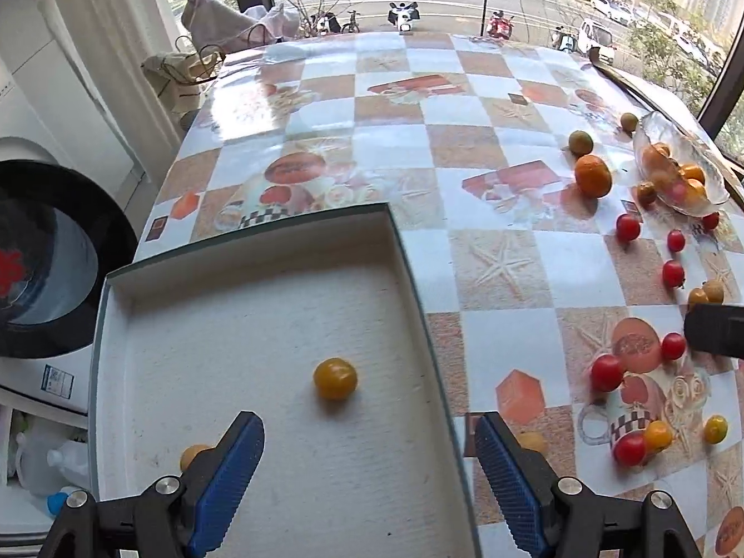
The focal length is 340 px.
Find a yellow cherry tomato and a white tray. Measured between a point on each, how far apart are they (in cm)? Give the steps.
Yellow cherry tomato: at (335, 378), depth ≈ 17.2 cm
White tray: at (399, 257), depth ≈ 19.3 cm
Gap across the image ≈ 7.4 cm
Depth gap = 19.3 − 17.2 = 2.1 cm
Total distance = √(gap across the image² + depth gap²) = √(7.4² + 2.1²) = 7.7 cm
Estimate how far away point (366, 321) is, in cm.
20.4
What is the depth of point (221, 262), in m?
0.214
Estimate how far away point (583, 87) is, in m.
0.312
